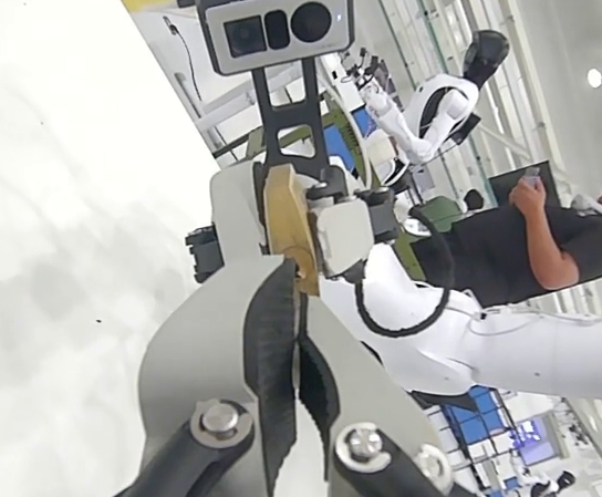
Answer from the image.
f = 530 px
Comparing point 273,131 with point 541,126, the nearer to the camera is point 273,131.
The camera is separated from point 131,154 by 0.48 m.
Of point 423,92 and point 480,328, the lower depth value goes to point 480,328.
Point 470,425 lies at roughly 5.06 m from the camera.
